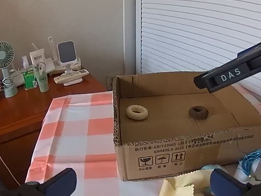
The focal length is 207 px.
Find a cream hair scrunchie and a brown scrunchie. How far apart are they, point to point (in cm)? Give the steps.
Cream hair scrunchie: at (136, 112), depth ≈ 44.3 cm
Brown scrunchie: at (198, 112), depth ≈ 41.2 cm
Difference across the image ≈ 12.7 cm
Depth difference = 44.3 − 41.2 = 3.1 cm
Total distance = √(difference across the image² + depth difference²) = √(12.7² + 3.1²) = 13.1 cm
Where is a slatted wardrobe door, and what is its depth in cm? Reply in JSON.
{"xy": [201, 4], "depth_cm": 63.6}
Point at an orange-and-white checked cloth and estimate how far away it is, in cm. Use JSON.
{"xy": [79, 134], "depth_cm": 40.7}
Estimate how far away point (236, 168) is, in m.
0.319
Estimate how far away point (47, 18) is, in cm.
78.9
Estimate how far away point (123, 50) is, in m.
1.096
